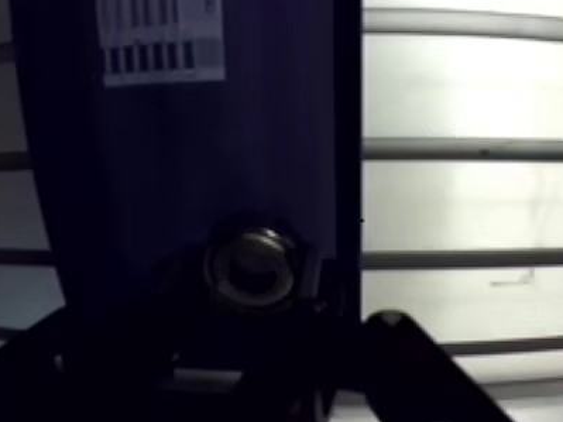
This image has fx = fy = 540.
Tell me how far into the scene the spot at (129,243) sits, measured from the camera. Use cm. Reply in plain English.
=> Its depth is about 23.0 cm.
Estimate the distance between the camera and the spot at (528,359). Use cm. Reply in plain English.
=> Around 24.3 cm.
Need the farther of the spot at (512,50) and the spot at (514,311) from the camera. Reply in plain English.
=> The spot at (514,311) is more distant.
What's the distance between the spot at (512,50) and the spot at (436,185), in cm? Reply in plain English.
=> I get 6.3 cm.
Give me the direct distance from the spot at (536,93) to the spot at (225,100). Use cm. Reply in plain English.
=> Around 12.1 cm.
